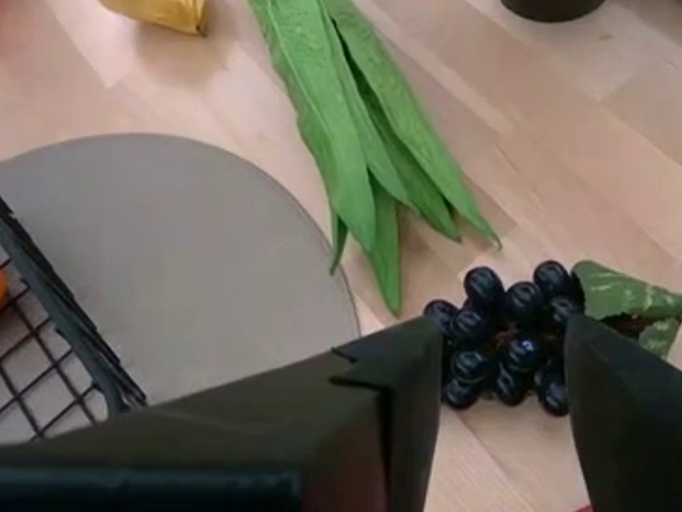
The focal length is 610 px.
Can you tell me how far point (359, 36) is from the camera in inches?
15.22

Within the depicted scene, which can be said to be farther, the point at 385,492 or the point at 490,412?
the point at 490,412

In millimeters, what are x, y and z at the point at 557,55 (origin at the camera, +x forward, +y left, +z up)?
(389, -146, 136)

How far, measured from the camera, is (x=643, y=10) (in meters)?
0.389

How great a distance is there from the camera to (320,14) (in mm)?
382

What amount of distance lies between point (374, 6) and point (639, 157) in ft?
0.745

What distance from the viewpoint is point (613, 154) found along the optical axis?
34.6cm

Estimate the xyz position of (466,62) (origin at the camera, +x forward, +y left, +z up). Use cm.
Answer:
(40.4, -8.6, 13.3)

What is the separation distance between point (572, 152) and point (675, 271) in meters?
0.096

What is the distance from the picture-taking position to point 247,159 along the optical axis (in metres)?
0.411

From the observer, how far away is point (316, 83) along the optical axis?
349 millimetres

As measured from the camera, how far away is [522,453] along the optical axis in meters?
0.284

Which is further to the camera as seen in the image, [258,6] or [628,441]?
[258,6]

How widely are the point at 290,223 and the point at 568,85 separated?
0.658 ft

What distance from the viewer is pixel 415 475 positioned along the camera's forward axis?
0.085 metres

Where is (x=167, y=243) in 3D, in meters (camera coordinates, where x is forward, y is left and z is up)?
(0.397, 0.106, 0.008)

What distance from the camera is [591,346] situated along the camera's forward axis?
0.085 metres

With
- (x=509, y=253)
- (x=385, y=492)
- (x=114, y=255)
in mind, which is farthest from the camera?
(x=114, y=255)

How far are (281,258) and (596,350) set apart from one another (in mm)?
296

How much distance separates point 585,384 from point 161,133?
1.311 feet

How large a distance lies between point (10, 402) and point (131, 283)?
9.1 cm

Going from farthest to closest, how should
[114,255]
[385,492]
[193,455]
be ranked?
[114,255] → [385,492] → [193,455]
